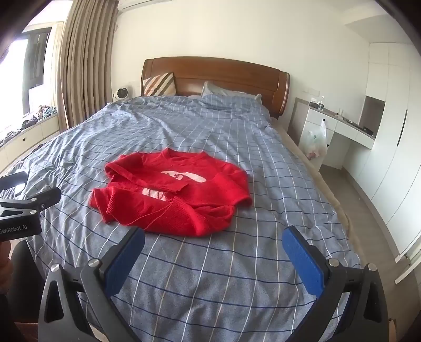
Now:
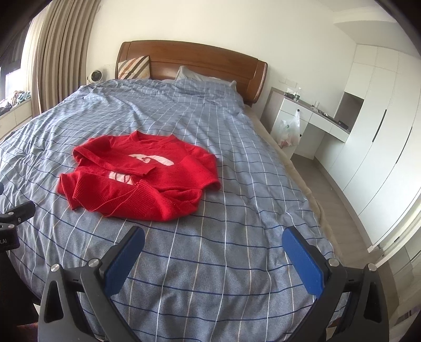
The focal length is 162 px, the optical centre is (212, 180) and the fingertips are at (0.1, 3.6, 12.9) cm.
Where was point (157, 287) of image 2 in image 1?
[188, 299]
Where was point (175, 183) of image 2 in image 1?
[208, 200]
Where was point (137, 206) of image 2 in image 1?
[171, 221]
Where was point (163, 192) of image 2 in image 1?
[197, 208]
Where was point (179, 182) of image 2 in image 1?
[212, 199]
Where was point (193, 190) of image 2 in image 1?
[226, 206]
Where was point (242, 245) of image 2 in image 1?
[272, 259]
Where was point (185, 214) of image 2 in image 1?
[218, 230]
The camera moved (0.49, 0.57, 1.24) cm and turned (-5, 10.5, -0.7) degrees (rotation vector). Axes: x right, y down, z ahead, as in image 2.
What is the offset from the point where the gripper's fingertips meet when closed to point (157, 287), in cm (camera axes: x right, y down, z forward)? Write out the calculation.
In image 1: (188, 299)
Lens distortion: too large to triangulate
Depth by eye ≈ 20.3 cm
Right of the camera ≈ -8.6 cm
Down from the camera ≈ 16.8 cm
From the fingertips = (right, down, depth) - fingertips = (-8.6, 16.8, 20.3) - (0.1, 3.6, 12.9) = (-8.7, 13.2, 7.4) cm
Between the fingers? no
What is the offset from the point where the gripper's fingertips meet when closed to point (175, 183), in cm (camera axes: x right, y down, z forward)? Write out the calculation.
In image 1: (208, 200)
Lens distortion: small
Corrected for the turn = (208, 200) rotated by (5, -10.5, 0.7) degrees = (178, 186)
Disparity in x = 178 - 175 = 3 px, too small to triangulate
Depth by eye ≈ 37.5 cm
Right of the camera ≈ -8.8 cm
Down from the camera ≈ 0.7 cm
From the fingertips = (right, down, depth) - fingertips = (-8.8, 0.7, 37.5) - (0.1, 3.6, 12.9) = (-8.9, -2.9, 24.6) cm
Between the fingers? no
